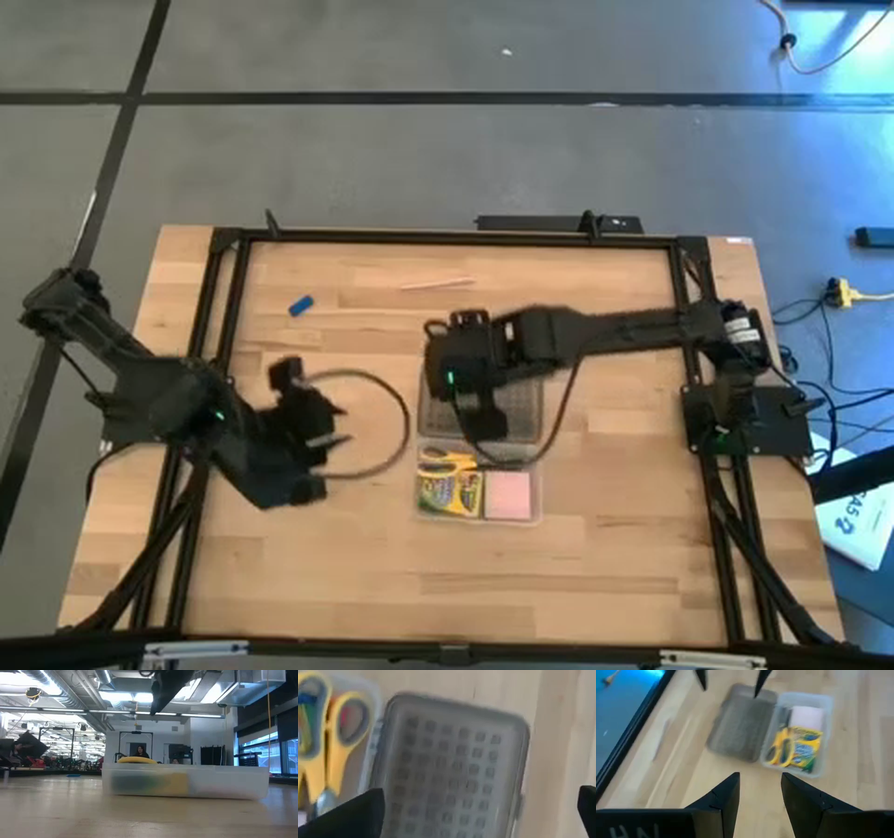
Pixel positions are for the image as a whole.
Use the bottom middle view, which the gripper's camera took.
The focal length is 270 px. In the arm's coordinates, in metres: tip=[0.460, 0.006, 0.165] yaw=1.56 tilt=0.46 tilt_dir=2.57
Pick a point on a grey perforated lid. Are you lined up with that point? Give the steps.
Grey perforated lid: pixel (443, 804)
Where the gripper would land: (425, 779)
Error right in the picture ≈ 0.018 m
Error up in the picture ≈ -0.025 m
Picture right, in the arm's axes = (cos(yaw), sin(yaw)) = (cos(1.56), sin(1.56)) = (0.011, 1.000)
Picture up, in the arm's axes = (-sin(yaw), cos(yaw)) = (-1.000, 0.011)
Move = error right × picture right + error up × picture up = 0.018 × (0.011, 1.000) + (-0.025) × (-1.000, 0.011) = (0.025, 0.018) m
Target = tip + move = (0.460, 0.006) + (0.025, 0.018) = (0.485, 0.024) m
Distance to move = √(0.025² + 0.018²) = 0.031 m
Lined up (within 0.02 m)? 0.031 ≥ 0.02, so no
